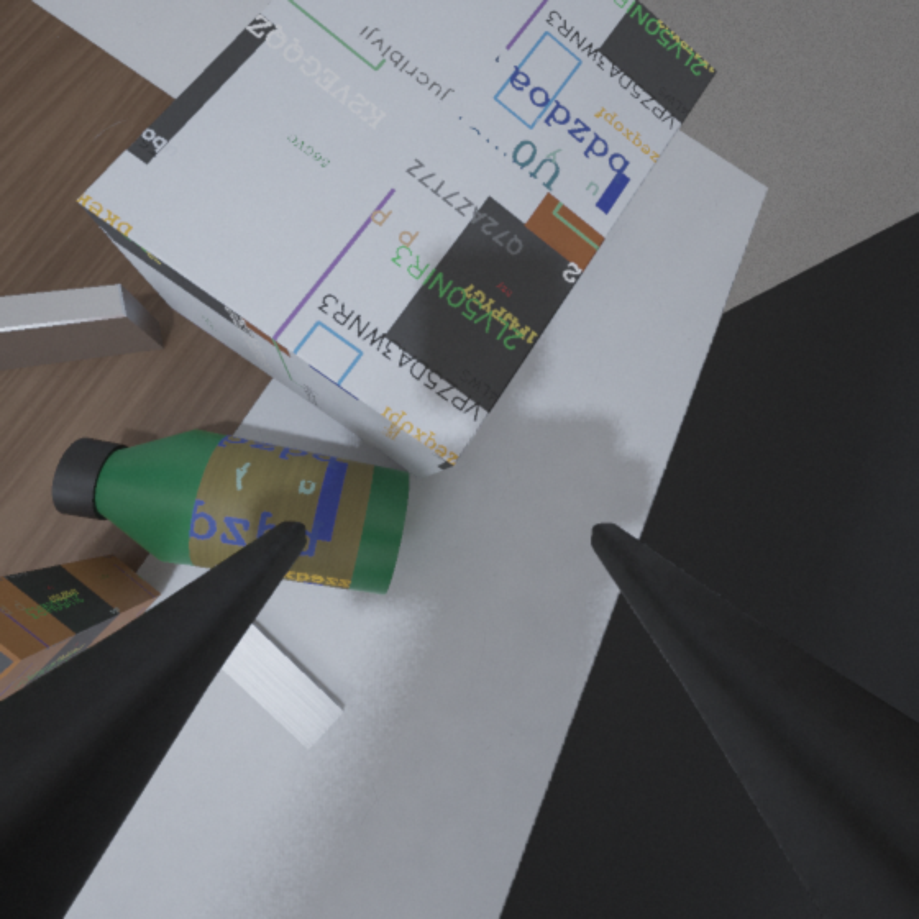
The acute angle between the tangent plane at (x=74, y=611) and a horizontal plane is 90 deg.
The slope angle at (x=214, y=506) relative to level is 3 deg.
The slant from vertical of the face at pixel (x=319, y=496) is 70 deg.
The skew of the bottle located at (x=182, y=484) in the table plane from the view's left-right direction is 11 deg.
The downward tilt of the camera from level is 76 deg.
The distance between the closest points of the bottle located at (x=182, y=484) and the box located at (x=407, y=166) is 4 millimeters.
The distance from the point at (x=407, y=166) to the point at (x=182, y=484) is 135 millimeters.
